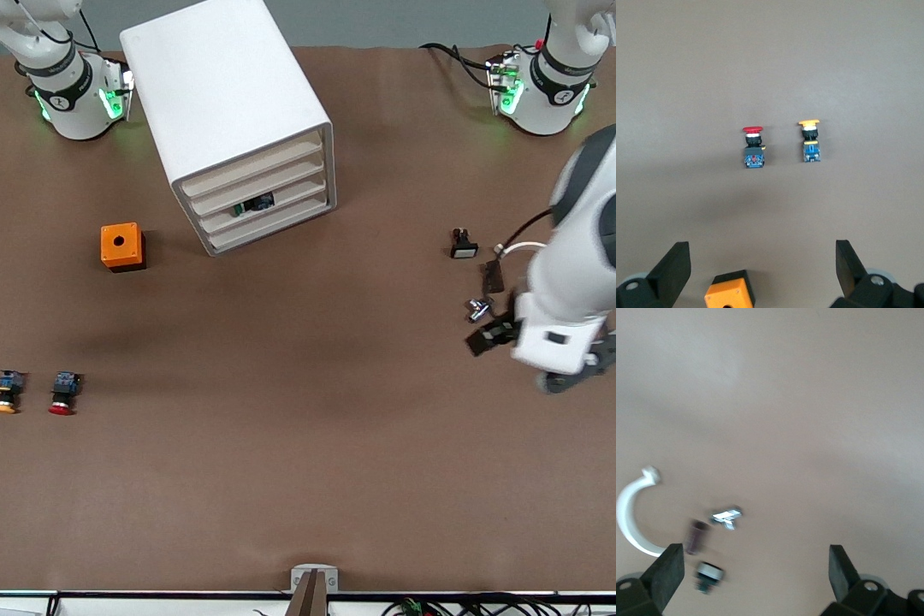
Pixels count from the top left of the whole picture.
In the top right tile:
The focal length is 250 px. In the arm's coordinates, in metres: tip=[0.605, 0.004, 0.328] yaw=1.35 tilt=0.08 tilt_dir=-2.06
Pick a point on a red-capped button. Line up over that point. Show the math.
Red-capped button: at (754, 145)
Spot straight below the gripper: (785, 169)
Gap right in the image ≈ -0.059 m
Gap up in the image ≈ 0.048 m
Image right, in the arm's axes = (cos(yaw), sin(yaw)) = (cos(1.35), sin(1.35)) = (0.219, 0.976)
Image up, in the arm's axes = (-sin(yaw), cos(yaw)) = (-0.976, 0.219)
Move = gap right · image right + gap up · image up = -0.059 · (0.219, 0.976) + 0.048 · (-0.976, 0.219) = (-0.060, -0.047) m
Goal = tip + move = (0.605, 0.004) + (-0.060, -0.047) = (0.545, -0.043) m
Distance to move = √((-0.060)² + (-0.047)²) = 0.076 m
Lined up to begin with (within 0.02 m)? 0.076 ≥ 0.02, so no
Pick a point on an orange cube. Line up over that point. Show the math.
Orange cube: at (730, 294)
Spot straight below the gripper: (785, 169)
Gap right in the image ≈ -0.105 m
Gap up in the image ≈ -0.231 m
Image right, in the arm's axes = (cos(yaw), sin(yaw)) = (cos(1.35), sin(1.35)) = (0.219, 0.976)
Image up, in the arm's axes = (-sin(yaw), cos(yaw)) = (-0.976, 0.219)
Move = gap right · image right + gap up · image up = -0.105 · (0.219, 0.976) + (-0.231) · (-0.976, 0.219) = (0.202, -0.153) m
Goal = tip + move = (0.605, 0.004) + (0.202, -0.153) = (0.807, -0.149) m
Distance to move = √(0.202² + (-0.153)²) = 0.253 m
Lined up to begin with (within 0.02 m)? 0.253 ≥ 0.02, so no
